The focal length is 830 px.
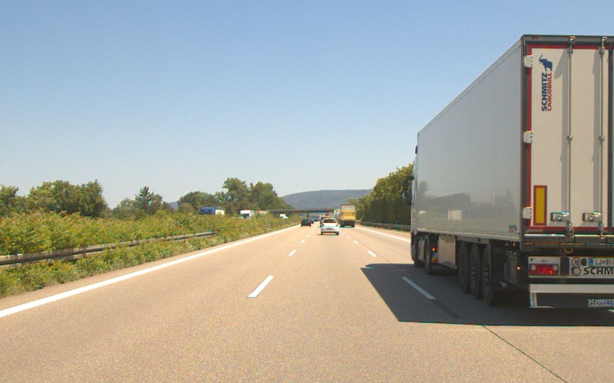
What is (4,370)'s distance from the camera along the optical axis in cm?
849

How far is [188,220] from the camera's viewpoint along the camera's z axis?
41.4 metres

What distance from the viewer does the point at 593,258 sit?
14.3 meters

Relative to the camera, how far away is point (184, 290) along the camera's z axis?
17.5m

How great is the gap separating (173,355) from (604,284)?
23.1 feet

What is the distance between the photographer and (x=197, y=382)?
302 inches

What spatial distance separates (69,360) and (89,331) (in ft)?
7.34

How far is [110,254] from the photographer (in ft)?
78.1

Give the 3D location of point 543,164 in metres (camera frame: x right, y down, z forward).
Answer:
(3.12, -0.34, 10.84)

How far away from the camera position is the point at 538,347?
989 cm

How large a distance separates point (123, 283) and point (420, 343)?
10.8 m

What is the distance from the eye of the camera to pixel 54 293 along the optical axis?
1664 cm

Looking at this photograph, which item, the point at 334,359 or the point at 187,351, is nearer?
the point at 334,359

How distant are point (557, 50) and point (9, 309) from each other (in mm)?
9429

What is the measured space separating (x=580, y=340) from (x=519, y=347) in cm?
109

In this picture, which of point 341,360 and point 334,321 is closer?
point 341,360

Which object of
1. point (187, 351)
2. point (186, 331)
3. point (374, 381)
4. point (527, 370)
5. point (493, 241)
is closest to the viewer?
point (374, 381)

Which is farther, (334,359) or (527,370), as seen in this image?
(334,359)

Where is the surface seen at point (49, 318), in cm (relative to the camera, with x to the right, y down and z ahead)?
(-387, 182, 1270)

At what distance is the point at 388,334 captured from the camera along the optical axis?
1096 cm

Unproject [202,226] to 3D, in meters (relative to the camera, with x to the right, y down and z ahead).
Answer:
(-6.10, 1.95, 49.03)

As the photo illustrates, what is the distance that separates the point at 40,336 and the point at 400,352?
15.3 feet

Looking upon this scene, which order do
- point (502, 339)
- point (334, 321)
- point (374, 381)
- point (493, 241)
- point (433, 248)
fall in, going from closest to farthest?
point (374, 381)
point (502, 339)
point (334, 321)
point (493, 241)
point (433, 248)
